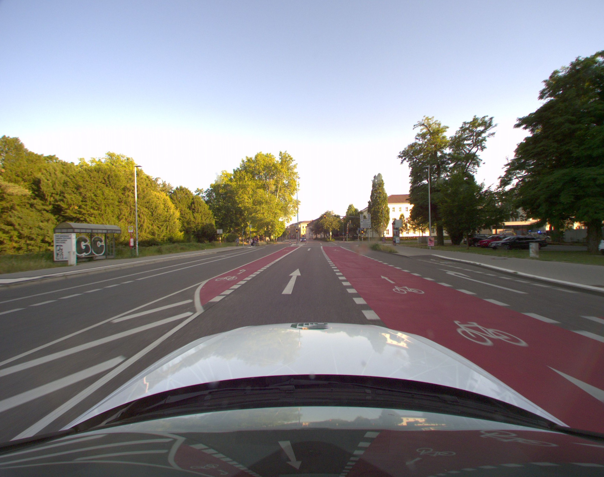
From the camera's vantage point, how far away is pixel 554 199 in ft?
56.7

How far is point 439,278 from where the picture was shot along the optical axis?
8.25m

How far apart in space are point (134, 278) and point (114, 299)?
4.33 m

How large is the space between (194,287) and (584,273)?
13.8 m

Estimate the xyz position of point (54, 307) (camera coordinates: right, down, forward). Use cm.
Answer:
(-618, 169, 555)

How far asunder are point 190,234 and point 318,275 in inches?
2177

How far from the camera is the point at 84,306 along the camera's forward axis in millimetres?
5477

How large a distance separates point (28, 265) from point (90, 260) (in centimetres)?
539

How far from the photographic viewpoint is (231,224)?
75043 mm

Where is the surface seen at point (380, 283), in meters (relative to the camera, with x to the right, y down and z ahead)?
(2.38, 1.48, 7.24)

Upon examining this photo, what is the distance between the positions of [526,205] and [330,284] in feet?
72.2

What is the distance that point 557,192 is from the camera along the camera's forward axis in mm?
17013

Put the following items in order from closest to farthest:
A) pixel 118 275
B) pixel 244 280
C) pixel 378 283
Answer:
pixel 378 283 → pixel 244 280 → pixel 118 275

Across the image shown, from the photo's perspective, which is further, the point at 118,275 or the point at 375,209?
the point at 375,209

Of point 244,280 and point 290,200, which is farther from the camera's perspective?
point 290,200

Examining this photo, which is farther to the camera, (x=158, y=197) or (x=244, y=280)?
(x=158, y=197)

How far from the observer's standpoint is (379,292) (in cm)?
606

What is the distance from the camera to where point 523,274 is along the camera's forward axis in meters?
8.87

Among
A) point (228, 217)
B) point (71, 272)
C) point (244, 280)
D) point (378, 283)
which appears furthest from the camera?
point (228, 217)

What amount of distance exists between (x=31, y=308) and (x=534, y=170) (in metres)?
30.0

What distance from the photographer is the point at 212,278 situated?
858cm

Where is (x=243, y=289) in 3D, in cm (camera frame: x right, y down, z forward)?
(-180, 149, 650)

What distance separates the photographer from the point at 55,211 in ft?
127
